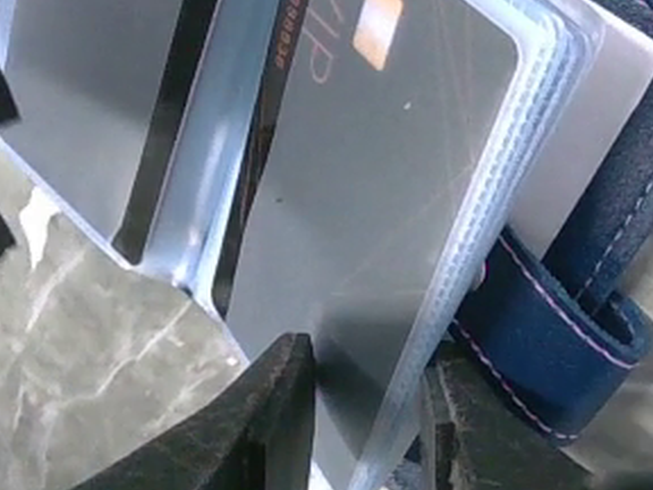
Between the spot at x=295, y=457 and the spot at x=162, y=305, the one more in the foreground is the spot at x=295, y=457.
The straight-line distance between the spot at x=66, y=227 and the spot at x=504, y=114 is 144 millimeters.
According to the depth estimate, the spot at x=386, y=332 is 136 millimeters from the camera.
